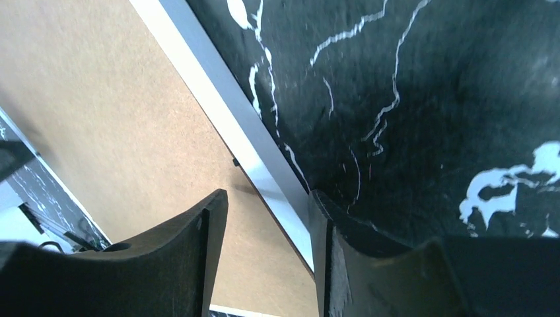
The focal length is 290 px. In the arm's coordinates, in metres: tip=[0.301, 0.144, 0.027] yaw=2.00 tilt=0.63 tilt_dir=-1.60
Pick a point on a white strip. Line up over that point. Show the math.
White strip: at (177, 31)
Spot straight below the gripper: (266, 194)
Gap right in the image ≈ -0.042 m
Gap up in the image ≈ 0.076 m
Image right, in the arm's axes = (cos(yaw), sin(yaw)) = (cos(2.00), sin(2.00)) = (-0.416, 0.909)
Image up, in the arm's axes = (-sin(yaw), cos(yaw)) = (-0.909, -0.416)
Move = gap right × image right + gap up × image up = -0.042 × (-0.416, 0.909) + 0.076 × (-0.909, -0.416) = (-0.052, -0.070) m
Target = tip + move = (0.301, 0.144) + (-0.052, -0.070) = (0.249, 0.074) m
Distance to move = √((-0.052)² + (-0.070)²) = 0.087 m
Lined up to begin with (within 0.02 m)? 0.087 ≥ 0.02, so no
